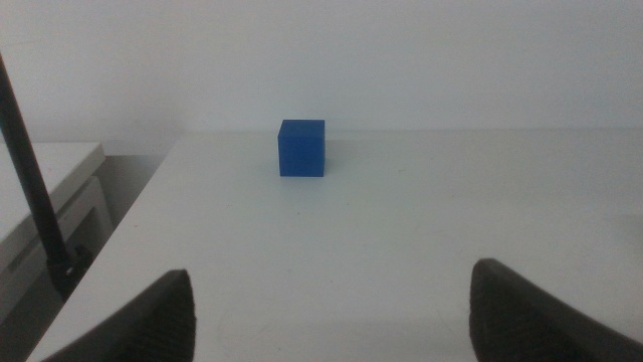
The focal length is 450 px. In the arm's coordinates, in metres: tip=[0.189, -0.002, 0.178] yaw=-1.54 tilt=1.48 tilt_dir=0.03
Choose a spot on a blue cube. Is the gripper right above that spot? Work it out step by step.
Blue cube: at (300, 148)
Spot straight below the gripper: below the picture
Gap right in the picture ≈ -0.026 m
Gap up in the picture ≈ 0.383 m
Picture right, in the arm's axes = (cos(yaw), sin(yaw)) = (cos(-1.54), sin(-1.54)) = (0.031, -1.000)
Picture up, in the arm's axes = (-sin(yaw), cos(yaw)) = (1.000, 0.031)
Move = gap right × picture right + gap up × picture up = -0.026 × (0.031, -1.000) + 0.383 × (1.000, 0.031) = (0.382, 0.038) m
New position = tip + move = (0.189, -0.002) + (0.382, 0.038) = (0.571, 0.036) m
Distance to move = √(0.382² + 0.038²) = 0.384 m
Lined up (within 0.02 m)? 0.384 ≥ 0.02, so no
